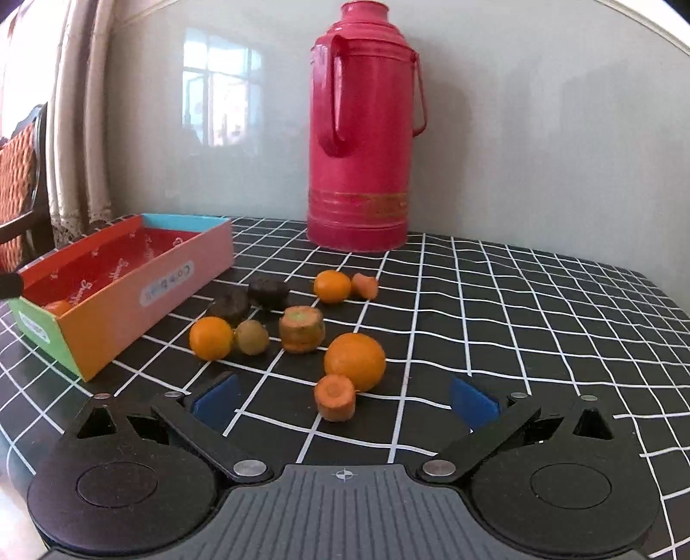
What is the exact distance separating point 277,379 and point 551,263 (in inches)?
17.29

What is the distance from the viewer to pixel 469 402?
10.6cm

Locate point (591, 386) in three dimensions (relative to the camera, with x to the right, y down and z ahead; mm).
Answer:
(198, 71, 193)

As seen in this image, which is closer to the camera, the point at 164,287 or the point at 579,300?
the point at 164,287

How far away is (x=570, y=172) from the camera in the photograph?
41.5 cm

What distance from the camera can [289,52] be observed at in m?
0.445

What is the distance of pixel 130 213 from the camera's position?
675 millimetres

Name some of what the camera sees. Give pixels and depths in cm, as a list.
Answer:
- box [130,301]: 21.9 cm

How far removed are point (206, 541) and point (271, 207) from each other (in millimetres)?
594

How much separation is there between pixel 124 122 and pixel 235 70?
343 mm

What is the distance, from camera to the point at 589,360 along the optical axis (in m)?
0.221

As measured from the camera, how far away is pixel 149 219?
381 mm

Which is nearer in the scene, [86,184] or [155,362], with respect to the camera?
[155,362]

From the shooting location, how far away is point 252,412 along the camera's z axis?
0.180 meters

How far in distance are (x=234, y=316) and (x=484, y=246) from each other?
389mm

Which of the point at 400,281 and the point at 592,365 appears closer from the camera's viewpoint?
the point at 592,365

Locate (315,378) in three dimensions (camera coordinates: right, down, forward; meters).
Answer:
(-0.018, 0.054, 0.212)

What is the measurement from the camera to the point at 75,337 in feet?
0.548
